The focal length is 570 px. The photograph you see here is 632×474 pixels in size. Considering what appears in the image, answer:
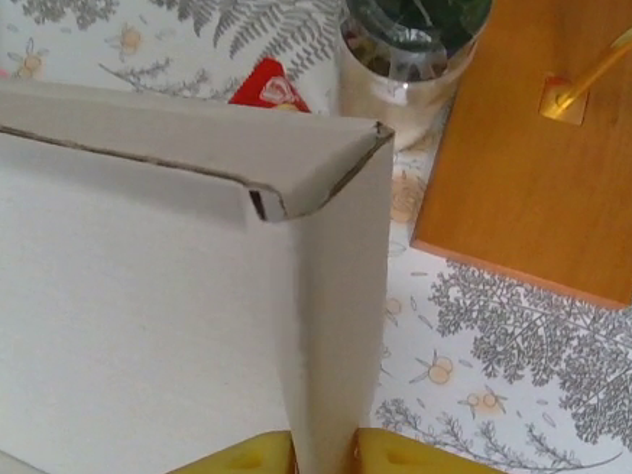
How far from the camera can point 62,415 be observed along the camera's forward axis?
0.167 m

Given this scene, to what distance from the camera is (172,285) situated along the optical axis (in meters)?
0.129

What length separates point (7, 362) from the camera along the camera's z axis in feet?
0.545

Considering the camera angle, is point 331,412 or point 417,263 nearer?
point 331,412

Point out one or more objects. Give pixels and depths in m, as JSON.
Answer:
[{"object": "jar", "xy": [414, 6], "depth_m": 0.227}, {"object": "wooden block", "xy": [558, 172], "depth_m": 0.313}]

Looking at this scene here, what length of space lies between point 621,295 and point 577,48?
0.145m

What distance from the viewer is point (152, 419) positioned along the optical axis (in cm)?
15.2

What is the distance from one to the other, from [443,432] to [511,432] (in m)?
0.037

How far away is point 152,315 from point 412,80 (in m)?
0.161

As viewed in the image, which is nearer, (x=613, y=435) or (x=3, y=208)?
(x=3, y=208)

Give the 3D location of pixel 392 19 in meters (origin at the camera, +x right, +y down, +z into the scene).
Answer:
(0.031, -0.087, 0.227)

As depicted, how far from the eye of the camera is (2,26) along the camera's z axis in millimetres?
346

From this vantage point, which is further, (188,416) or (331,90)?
(331,90)

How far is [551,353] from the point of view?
0.309m

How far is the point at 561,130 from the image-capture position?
12.52 inches

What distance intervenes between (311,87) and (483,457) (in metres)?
0.230

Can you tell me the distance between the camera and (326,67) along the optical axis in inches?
13.52

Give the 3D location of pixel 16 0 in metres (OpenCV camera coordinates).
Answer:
(-0.187, -0.147, 0.350)
